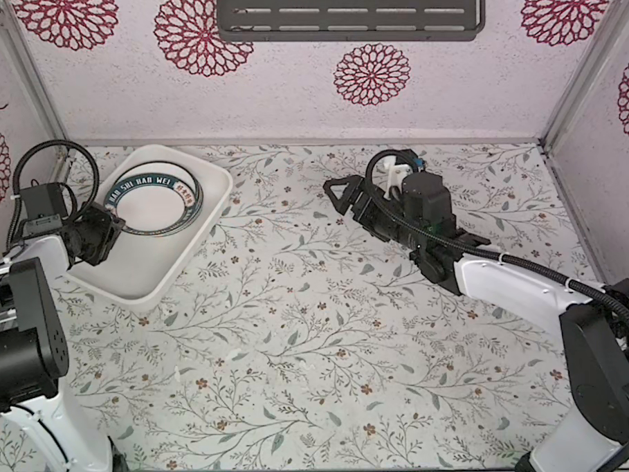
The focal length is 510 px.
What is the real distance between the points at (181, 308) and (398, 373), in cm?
41.2
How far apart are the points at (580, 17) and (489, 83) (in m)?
0.215
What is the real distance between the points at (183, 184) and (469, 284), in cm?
63.6
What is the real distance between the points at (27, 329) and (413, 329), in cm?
66.6
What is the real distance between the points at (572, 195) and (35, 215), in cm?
114.0
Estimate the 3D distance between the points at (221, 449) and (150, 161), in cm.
60.2
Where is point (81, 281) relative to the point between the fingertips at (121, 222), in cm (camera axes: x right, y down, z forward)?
-4.7, 10.1, -7.5
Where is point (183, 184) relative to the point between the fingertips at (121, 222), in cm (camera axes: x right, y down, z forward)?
10.3, -7.5, 9.0
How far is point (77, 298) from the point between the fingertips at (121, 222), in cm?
16.4
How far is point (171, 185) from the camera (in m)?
1.088
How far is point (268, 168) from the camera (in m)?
1.196
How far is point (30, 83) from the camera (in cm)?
111.0
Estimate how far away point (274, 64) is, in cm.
113.0
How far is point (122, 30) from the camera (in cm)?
105.6
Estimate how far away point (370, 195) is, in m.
0.798
